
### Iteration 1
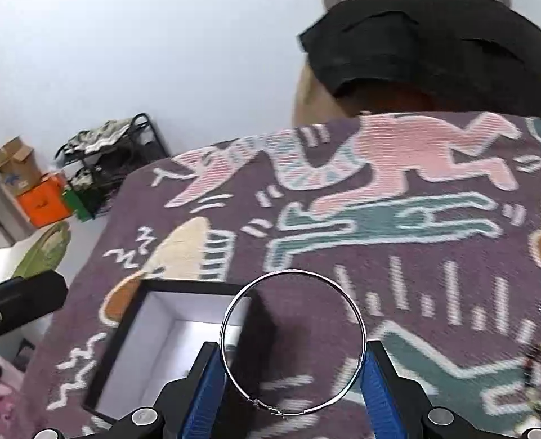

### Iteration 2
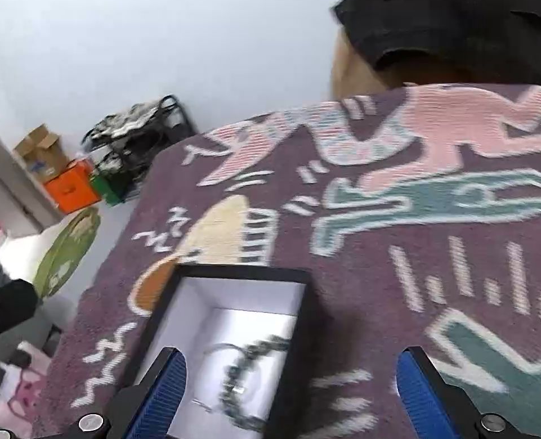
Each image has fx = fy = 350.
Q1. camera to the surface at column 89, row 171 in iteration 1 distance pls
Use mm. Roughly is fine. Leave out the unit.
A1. 1801

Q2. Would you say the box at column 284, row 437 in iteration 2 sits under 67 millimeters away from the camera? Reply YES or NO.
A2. NO

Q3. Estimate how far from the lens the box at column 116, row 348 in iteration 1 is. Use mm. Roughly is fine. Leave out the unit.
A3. 225

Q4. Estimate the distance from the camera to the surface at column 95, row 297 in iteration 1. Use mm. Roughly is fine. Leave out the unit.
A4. 343

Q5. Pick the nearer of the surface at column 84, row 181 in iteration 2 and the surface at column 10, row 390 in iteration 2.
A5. surface at column 10, row 390 in iteration 2

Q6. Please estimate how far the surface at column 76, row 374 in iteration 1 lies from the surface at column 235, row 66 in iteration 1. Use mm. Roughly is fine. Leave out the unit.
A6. 1556

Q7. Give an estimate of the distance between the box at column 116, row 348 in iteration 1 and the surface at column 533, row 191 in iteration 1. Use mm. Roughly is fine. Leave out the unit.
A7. 417

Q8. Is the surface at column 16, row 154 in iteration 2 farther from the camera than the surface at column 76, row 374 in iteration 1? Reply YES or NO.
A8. YES

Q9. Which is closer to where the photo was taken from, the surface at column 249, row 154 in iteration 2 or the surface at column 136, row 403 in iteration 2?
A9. surface at column 136, row 403 in iteration 2

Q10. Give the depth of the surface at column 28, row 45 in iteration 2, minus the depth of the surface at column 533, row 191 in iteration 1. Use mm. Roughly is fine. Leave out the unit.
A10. 1238

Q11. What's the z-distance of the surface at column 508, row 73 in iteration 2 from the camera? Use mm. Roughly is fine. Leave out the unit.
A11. 417

